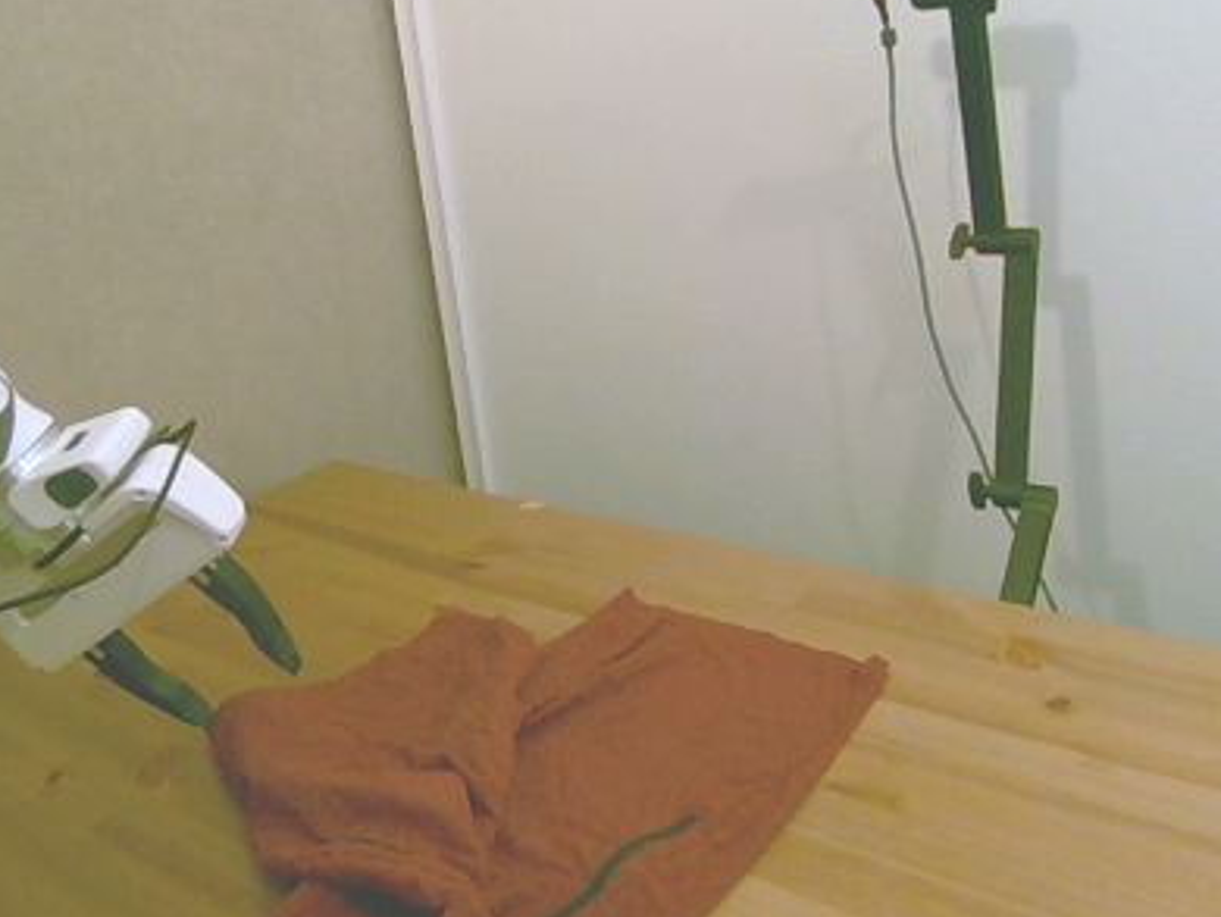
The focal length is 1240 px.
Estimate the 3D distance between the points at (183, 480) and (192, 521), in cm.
2.5
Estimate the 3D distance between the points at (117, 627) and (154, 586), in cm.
7.2
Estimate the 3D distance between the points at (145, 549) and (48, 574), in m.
0.077
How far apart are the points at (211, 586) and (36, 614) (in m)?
0.125
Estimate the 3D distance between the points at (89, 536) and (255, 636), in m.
0.122
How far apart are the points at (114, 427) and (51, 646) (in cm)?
17.4
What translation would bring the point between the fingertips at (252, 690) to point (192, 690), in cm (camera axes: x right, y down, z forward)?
-4.4, 0.4, 1.4
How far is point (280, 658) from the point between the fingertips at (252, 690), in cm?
5.0
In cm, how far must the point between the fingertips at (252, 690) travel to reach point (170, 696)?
5.5
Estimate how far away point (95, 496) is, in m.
0.752
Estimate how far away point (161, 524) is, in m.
0.757
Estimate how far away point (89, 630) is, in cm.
80.7
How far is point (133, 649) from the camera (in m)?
0.829
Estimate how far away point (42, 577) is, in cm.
79.6
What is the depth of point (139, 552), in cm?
77.0
